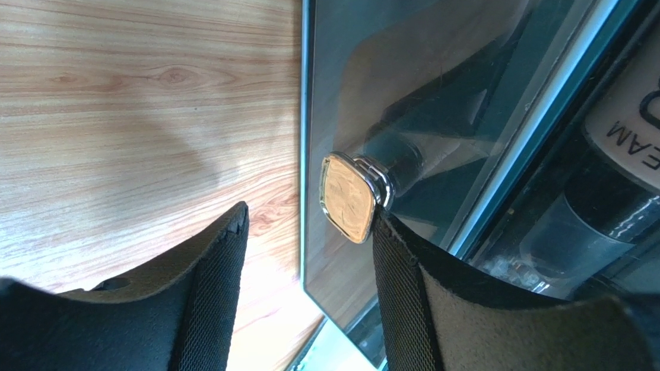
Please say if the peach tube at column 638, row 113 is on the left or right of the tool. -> Right.
